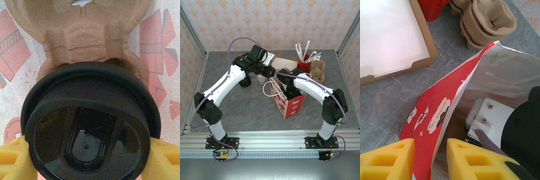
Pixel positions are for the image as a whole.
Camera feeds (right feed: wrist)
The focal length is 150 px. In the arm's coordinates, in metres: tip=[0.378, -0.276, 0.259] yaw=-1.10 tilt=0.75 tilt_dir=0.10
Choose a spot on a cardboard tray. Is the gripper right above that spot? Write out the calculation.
Cardboard tray: at (425, 45)
Spot straight below the gripper: (429, 144)
Offset right in the picture ≈ 0.059 m, ignoring height (the point only appears left of the landing spot because of the viewpoint)
Offset up in the picture ≈ 0.204 m
Picture right, in the arm's axes = (cos(yaw), sin(yaw)) = (cos(-1.10), sin(-1.10)) = (0.454, -0.891)
Picture up, in the arm's axes = (-sin(yaw), cos(yaw)) = (0.891, 0.454)
Move = offset right · picture right + offset up · picture up = 0.059 · (0.454, -0.891) + 0.204 · (0.891, 0.454) = (0.209, 0.040) m
New position = tip + move = (0.378, -0.276) + (0.209, 0.040) = (0.587, -0.236) m
Length of the move = √(0.209² + 0.040²) = 0.213 m
Lined up (within 0.02 m)? 0.213 ≥ 0.02, so no
